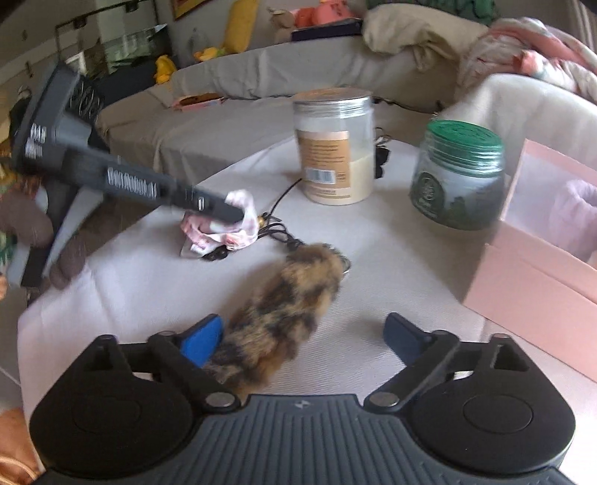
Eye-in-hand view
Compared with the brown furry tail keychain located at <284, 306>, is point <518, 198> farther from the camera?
Yes.
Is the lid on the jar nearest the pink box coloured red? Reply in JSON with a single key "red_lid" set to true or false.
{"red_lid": false}
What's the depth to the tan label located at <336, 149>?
225 millimetres.
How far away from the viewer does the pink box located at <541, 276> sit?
105 millimetres.
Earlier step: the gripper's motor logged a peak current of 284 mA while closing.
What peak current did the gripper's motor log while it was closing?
The gripper's motor logged a peak current of 284 mA.
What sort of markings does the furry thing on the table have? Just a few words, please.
Dark spots on brown fur
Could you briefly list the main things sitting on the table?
Two jars, a pink box, a scrunchie, a furry tail
